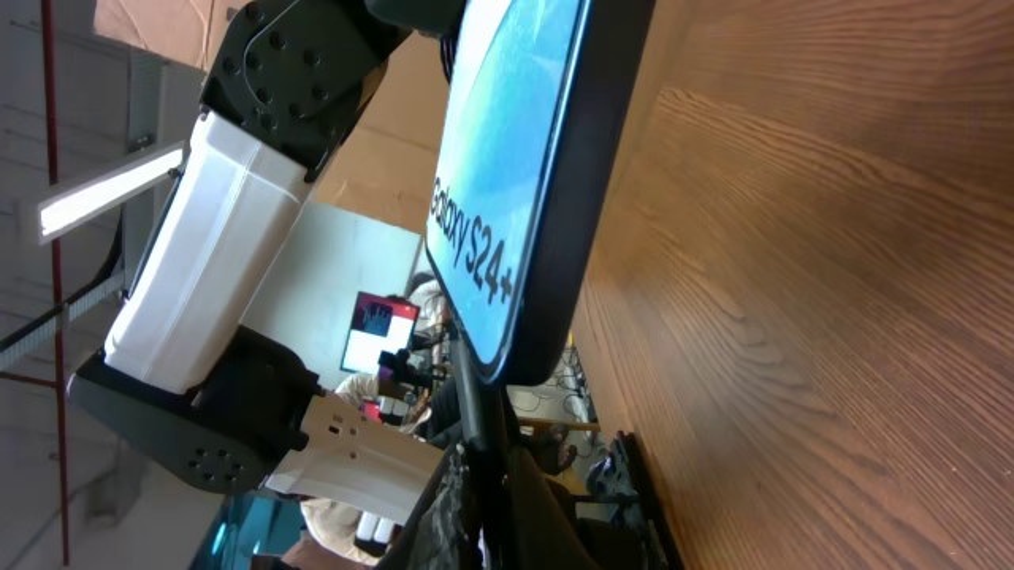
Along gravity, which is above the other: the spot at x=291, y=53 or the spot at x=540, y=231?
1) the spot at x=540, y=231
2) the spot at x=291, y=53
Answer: 2
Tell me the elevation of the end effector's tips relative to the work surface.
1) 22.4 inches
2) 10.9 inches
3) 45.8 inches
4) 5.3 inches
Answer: 2
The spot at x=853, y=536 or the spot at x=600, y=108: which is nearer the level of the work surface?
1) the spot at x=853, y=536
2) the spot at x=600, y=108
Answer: 1
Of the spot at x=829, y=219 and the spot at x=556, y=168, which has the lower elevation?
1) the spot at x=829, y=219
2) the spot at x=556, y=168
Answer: 1
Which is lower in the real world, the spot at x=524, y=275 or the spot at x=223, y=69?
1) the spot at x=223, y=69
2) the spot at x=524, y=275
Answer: 2
